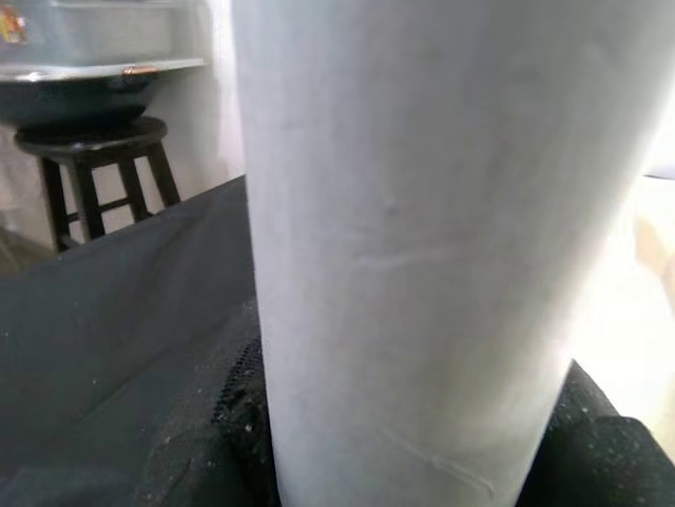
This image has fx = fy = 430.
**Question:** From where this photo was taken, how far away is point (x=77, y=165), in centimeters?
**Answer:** about 79.4 centimeters

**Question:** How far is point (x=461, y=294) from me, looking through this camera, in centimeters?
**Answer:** about 5.7 centimeters

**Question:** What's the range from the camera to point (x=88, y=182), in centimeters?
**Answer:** about 81.2 centimeters

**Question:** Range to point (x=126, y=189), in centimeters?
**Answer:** about 90.8 centimeters

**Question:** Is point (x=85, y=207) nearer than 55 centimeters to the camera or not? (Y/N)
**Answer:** N

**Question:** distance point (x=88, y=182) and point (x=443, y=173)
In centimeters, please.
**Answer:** about 91.5 centimeters

